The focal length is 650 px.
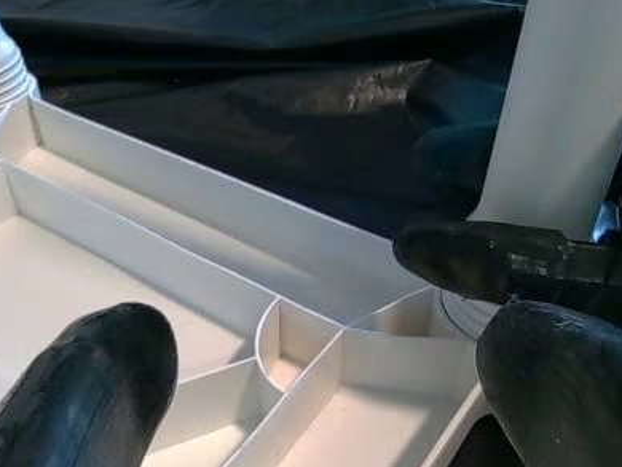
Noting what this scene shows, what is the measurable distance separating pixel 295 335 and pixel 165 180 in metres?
0.120

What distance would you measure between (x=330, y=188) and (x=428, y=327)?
121mm

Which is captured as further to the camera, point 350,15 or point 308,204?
point 350,15

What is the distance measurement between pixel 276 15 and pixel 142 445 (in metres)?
0.450

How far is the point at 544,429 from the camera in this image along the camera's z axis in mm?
84

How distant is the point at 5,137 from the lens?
34.7 centimetres

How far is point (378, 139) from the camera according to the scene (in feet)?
1.212

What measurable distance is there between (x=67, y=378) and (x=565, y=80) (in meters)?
0.156

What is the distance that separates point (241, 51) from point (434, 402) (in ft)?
0.985

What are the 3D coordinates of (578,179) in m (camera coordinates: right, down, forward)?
(0.078, -0.016, 0.193)

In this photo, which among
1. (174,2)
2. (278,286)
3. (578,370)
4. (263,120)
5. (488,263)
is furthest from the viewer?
(174,2)

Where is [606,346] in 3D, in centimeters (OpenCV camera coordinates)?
(3.4, 1.3, 7.4)

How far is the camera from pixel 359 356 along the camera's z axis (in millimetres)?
223

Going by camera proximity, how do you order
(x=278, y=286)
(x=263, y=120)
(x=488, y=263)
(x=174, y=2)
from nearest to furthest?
(x=488, y=263) → (x=278, y=286) → (x=263, y=120) → (x=174, y=2)

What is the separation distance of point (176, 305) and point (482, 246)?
0.430 feet

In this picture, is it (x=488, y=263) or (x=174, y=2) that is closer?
(x=488, y=263)

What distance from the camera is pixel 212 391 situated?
215 millimetres

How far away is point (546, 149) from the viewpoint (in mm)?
191

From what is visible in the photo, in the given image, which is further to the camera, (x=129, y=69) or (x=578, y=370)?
(x=129, y=69)

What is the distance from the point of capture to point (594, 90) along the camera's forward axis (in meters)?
0.179

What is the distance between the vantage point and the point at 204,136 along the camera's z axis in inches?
15.25

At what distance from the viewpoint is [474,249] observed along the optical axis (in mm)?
190

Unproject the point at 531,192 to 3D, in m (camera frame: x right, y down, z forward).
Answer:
(0.066, -0.012, 0.198)
